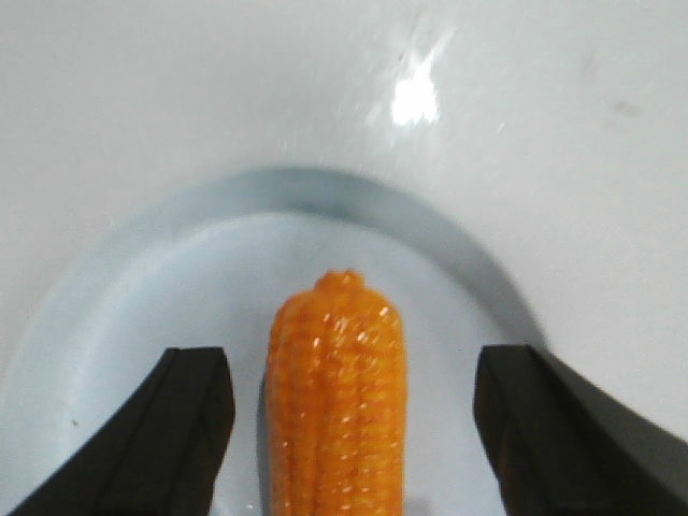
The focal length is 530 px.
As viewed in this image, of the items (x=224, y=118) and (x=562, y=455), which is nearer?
(x=562, y=455)

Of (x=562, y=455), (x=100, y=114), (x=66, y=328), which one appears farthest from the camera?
(x=100, y=114)

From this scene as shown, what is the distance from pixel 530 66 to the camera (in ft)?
0.702

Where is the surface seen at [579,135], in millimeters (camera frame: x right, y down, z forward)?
(94, -43, 210)

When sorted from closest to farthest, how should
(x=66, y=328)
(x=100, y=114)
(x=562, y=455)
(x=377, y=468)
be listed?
1. (x=562, y=455)
2. (x=377, y=468)
3. (x=66, y=328)
4. (x=100, y=114)

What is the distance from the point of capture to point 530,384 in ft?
0.316

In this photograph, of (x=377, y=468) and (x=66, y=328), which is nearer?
(x=377, y=468)

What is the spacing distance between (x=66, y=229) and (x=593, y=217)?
0.645ft

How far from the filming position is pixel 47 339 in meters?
0.179

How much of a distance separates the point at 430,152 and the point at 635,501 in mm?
153

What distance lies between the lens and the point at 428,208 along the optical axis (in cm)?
19.8

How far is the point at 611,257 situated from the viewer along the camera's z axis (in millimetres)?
201

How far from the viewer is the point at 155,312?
0.610 feet

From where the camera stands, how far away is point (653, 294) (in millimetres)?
199

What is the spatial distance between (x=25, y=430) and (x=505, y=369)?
0.516 feet

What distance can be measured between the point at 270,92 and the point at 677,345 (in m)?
0.179

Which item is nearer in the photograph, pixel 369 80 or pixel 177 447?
pixel 177 447

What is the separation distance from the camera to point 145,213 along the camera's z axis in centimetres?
18.5

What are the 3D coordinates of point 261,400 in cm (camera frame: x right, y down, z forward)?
(-2.7, 5.3, 18.3)

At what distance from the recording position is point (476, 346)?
0.190 m

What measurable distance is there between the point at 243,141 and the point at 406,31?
79 millimetres

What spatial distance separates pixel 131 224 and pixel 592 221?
0.557 ft

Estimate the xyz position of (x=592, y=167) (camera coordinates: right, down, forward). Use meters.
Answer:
(0.098, -0.031, 0.208)
